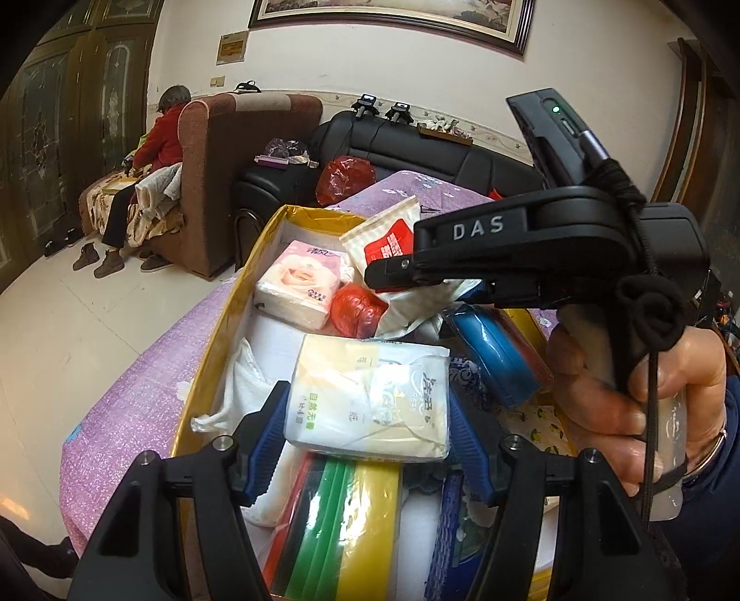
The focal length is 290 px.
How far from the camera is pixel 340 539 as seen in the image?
81mm

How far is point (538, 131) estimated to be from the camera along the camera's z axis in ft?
0.30

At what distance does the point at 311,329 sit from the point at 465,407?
12.5 cm

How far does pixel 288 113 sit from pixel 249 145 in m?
0.34

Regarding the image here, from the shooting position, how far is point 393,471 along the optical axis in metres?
0.10

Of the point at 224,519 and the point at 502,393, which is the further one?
the point at 502,393

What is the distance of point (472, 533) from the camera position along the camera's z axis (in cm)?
8.3

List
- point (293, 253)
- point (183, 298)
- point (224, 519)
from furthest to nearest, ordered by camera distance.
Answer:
point (183, 298) > point (293, 253) > point (224, 519)

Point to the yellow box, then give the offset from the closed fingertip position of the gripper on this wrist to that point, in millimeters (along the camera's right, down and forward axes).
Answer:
[231,324], offset (-80, -27, 21)

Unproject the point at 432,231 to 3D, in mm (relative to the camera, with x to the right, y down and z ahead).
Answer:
(25, -31, 107)

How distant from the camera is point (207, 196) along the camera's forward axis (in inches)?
41.43

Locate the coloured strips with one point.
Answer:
(342, 523)

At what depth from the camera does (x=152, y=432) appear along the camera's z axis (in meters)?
0.11

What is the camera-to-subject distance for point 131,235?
122.9cm

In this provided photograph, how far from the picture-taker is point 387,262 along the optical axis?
0.541 feet

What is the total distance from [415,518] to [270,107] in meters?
1.56

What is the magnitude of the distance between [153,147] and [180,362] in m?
1.61

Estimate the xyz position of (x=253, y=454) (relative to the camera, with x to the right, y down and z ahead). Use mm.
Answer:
(-33, 41, 70)
